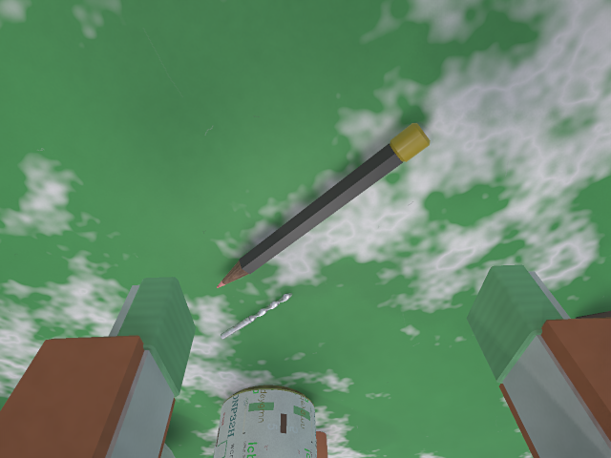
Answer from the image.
Q: How far is the cap at 322,445 from where the picture was taken in cm? No need to be exact.
A: about 27 centimeters
Q: How far from the camera would you say the pencil at 333,199 is in cm? No need to be exact.
A: about 12 centimeters
Q: Which is closer: the surface at 577,130, the surface at 177,273?
A: the surface at 577,130
Q: nearer the camera? the surface at 216,220 or the surface at 52,106
A: the surface at 52,106
Q: Depth of the surface at 364,258 from the viewer in cm? No need to be exact.
A: about 16 centimeters
Q: what depth is the surface at 255,58 at
[cm] No need to be exact.
A: about 10 centimeters
Q: What's the distance from my viewpoint to the surface at 494,21 in cm? No need to be exact.
A: about 10 centimeters
